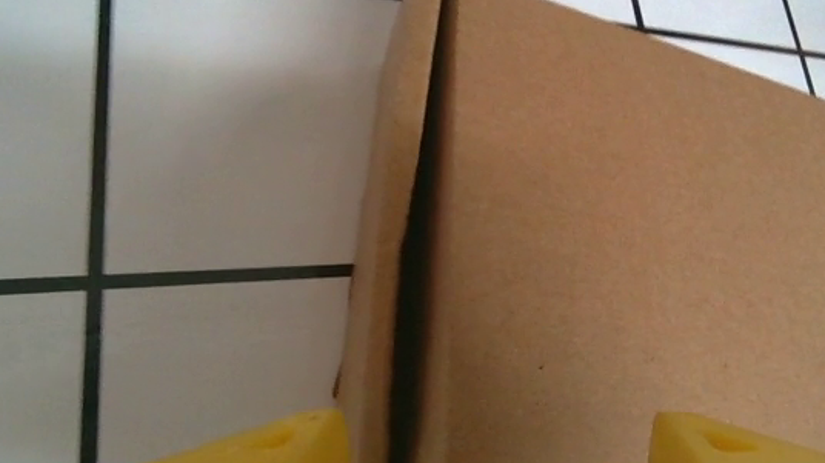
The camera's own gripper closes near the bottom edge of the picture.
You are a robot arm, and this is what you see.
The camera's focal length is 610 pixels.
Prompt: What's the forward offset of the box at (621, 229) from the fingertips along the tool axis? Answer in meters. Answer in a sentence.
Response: The fingertips would draw level with the box at (621, 229) after a forward move of 0.075 meters.

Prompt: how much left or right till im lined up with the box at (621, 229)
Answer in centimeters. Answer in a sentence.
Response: Measured sideways from the fingers, the position of the box at (621, 229) is 3.3 centimeters right.

